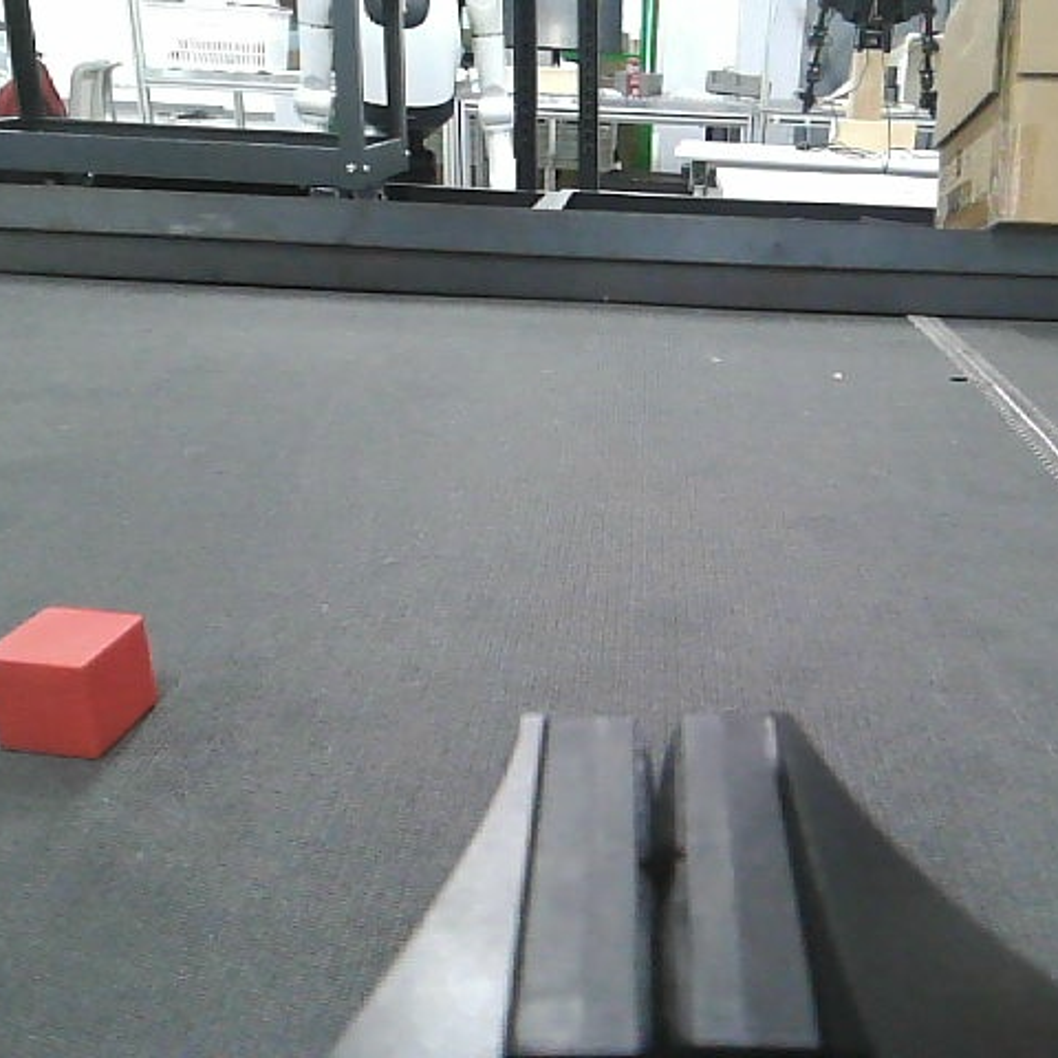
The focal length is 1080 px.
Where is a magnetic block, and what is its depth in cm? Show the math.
Location: (69, 677)
Endpoints: (69, 609), (69, 754)
Size in pixels = 754 − 609 = 145 px
Physical size ≈ 4.9 cm
Depth = focal length × physical size ÷ size in pixels = 1080 × 4.9 ÷ 145 = 36.5 cm
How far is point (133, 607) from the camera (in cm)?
44.6
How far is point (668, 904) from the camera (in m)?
0.09
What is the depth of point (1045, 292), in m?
0.97
